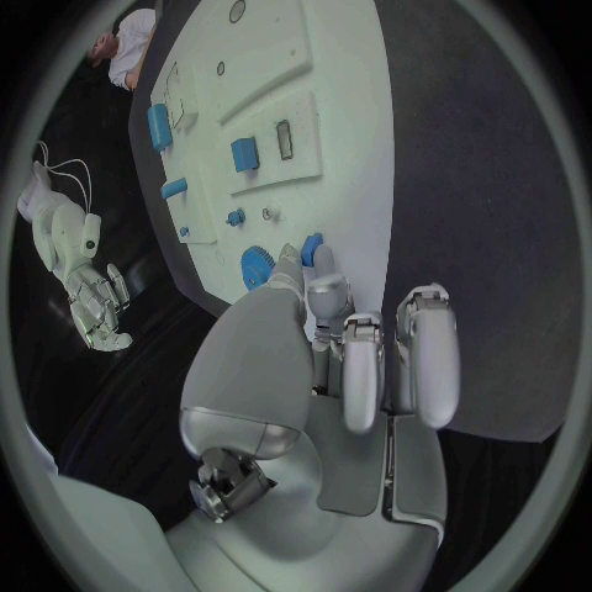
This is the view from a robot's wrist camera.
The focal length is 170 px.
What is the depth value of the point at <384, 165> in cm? Around 9.3 cm.
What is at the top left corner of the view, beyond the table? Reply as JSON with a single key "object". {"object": "person in a white shirt"}
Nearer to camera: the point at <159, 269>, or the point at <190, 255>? The point at <190, 255>.
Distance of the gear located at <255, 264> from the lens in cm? Around 19.1 cm.
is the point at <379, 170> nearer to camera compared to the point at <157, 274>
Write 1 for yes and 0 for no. 1
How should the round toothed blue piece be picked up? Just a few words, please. Grip opposite sides of its rim
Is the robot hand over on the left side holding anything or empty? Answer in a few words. Empty, holding nothing
